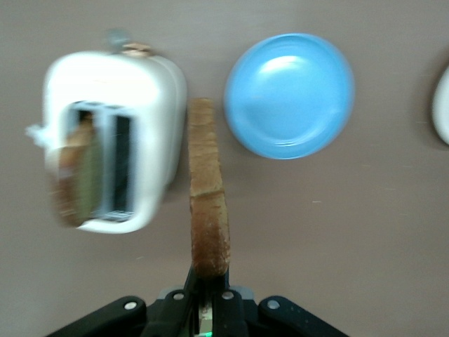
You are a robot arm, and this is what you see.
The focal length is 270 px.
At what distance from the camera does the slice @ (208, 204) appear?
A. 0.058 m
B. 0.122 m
B.
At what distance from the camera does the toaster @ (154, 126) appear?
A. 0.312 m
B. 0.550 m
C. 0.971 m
A.
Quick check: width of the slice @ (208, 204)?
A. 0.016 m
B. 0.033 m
A.
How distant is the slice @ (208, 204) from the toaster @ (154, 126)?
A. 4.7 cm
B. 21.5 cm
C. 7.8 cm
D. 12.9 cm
B.
